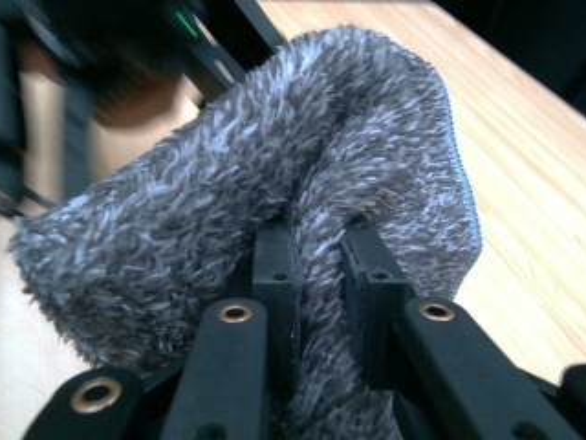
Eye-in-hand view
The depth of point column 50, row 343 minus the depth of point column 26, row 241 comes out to 118 millimeters.
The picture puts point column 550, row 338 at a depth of 257 millimeters.
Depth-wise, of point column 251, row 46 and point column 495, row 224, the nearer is point column 251, row 46.
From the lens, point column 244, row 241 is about 89 millimeters away.
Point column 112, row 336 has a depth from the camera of 78 millimeters.
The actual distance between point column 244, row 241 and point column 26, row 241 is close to 42 millimeters.
